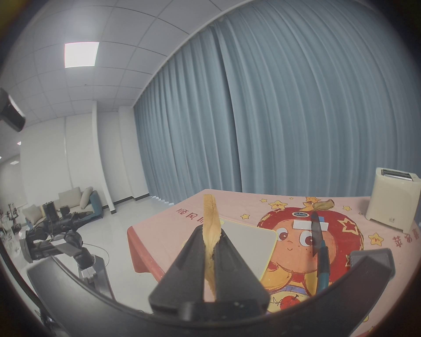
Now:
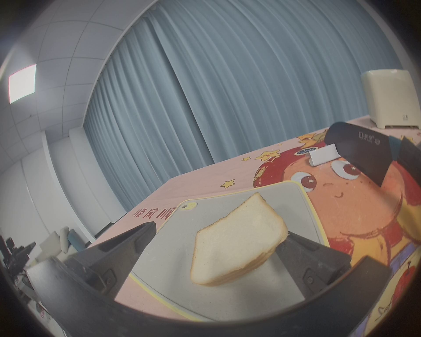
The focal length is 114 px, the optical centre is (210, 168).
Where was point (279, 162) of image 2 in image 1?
[280, 215]
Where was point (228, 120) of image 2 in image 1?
[264, 152]
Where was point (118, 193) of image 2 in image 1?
[148, 174]
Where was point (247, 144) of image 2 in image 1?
[274, 178]
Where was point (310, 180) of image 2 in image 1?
[284, 235]
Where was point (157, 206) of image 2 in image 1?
[196, 212]
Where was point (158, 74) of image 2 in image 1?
[215, 90]
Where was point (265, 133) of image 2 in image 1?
[292, 174]
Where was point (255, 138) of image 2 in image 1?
[282, 175]
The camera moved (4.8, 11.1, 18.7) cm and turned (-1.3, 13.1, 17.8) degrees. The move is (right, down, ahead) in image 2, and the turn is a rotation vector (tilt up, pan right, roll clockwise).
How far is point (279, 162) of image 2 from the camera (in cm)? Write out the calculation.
Match in image 1: (280, 215)
Lens distortion: too large to triangulate
Estimated depth ≈ 25.0 cm
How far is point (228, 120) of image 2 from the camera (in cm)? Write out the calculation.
Match in image 1: (264, 152)
Lens distortion: small
Corrected for the turn = (264, 152) rotated by (1.3, -13.1, -17.8) degrees = (228, 140)
Disparity in y = 140 - 120 = 20 px
Pixels from centre = 140 - 168 = -28 px
Depth = (focal length × move down - pixels from centre × move ahead) / disparity = (114 × 11.1 - (-28) × 18.7) / 20 = (1265.4 - (-523.6)) / 20 = 1789 / 20 = 89.5 cm
